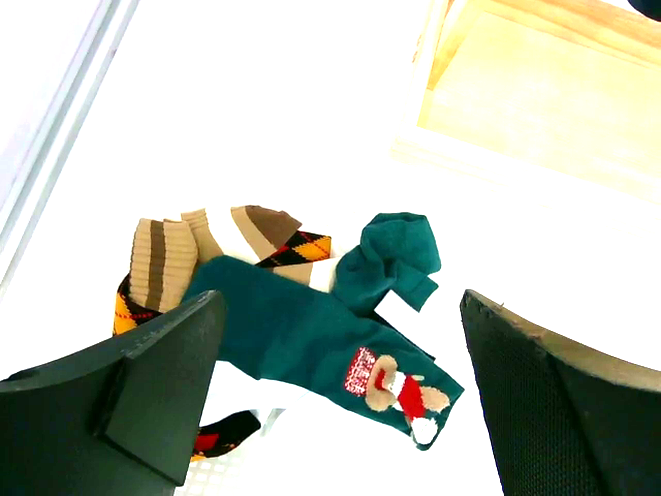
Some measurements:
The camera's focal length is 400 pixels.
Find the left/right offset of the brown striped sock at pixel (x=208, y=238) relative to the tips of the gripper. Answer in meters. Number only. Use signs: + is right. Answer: -0.110
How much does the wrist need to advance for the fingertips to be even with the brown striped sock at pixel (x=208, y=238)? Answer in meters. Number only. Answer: 0.144
